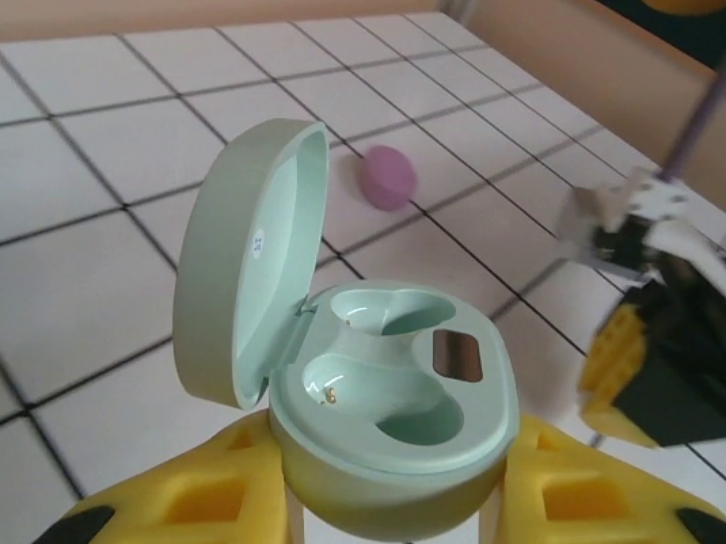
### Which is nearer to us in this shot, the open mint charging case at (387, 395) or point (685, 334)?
Should be the open mint charging case at (387, 395).

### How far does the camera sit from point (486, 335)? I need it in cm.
Point (486, 335) sits about 9.9 centimetres away.

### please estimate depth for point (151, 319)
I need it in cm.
Around 29.5 centimetres.

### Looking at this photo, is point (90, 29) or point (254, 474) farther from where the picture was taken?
My answer is point (90, 29).

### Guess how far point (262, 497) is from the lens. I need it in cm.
Roughly 6.8 centimetres from the viewpoint.

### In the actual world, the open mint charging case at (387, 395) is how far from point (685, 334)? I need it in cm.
Around 20.7 centimetres, point to point.

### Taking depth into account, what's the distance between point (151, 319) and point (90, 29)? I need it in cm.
That's roughly 31.4 centimetres.

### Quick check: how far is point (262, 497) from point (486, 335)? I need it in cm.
Best guess: 5.0 centimetres.

